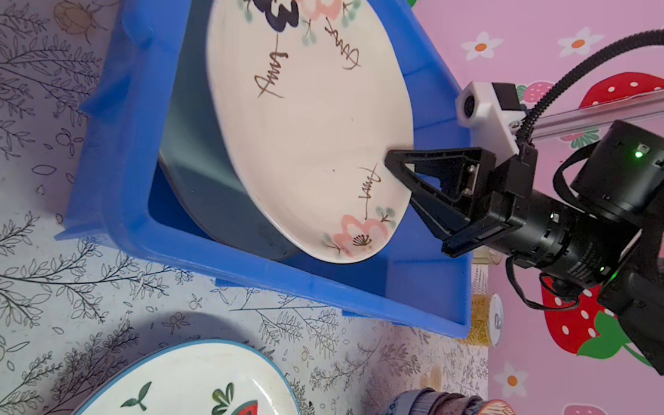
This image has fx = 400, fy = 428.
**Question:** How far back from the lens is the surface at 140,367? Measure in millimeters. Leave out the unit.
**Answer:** 215

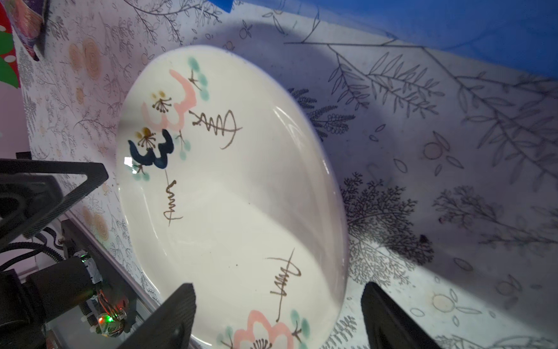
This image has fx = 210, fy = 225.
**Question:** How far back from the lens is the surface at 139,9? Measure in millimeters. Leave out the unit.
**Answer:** 178

